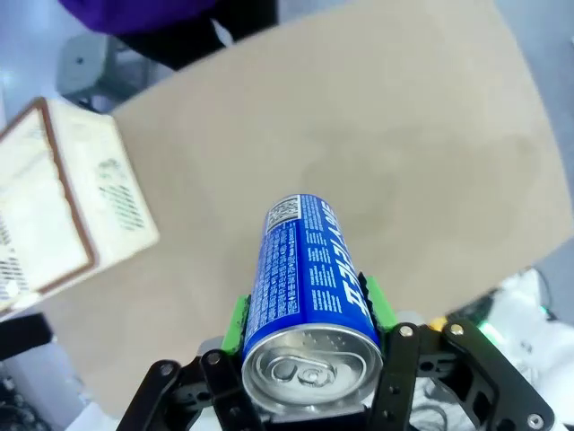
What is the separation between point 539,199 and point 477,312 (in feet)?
0.99

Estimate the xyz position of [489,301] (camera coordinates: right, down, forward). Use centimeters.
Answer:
(48.1, 19.2, 66.4)

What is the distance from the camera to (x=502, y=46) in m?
0.49

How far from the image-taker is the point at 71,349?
58.9 cm

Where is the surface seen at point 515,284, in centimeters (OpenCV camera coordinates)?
(56.8, 15.8, 66.9)

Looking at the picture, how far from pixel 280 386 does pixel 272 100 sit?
49.4cm

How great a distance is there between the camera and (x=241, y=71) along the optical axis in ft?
1.69

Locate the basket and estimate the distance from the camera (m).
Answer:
(121, 192), 0.470 m

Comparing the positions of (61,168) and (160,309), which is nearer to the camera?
(61,168)

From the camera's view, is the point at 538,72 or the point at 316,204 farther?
the point at 538,72

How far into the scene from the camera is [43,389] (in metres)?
1.55

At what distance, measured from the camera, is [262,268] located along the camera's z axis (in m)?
0.15

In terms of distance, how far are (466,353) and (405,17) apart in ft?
1.98

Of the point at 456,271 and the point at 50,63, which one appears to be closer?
the point at 456,271

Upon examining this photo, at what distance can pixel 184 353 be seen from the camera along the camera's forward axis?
580mm

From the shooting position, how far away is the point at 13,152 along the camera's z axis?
0.34 m

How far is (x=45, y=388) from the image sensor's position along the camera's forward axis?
1.54 metres

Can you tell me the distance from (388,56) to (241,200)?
36.4 centimetres
